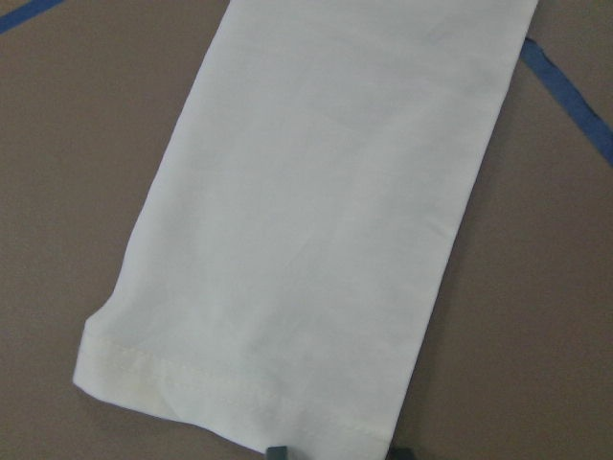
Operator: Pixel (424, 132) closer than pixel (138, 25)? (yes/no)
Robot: Yes.
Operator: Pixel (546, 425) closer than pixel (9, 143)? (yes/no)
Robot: Yes.
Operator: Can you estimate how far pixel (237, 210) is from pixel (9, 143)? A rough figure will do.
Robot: 110 millimetres.
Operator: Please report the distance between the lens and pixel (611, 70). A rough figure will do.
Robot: 178 millimetres.
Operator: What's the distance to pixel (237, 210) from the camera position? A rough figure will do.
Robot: 175 millimetres.
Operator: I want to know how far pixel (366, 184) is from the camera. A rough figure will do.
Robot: 171 millimetres.
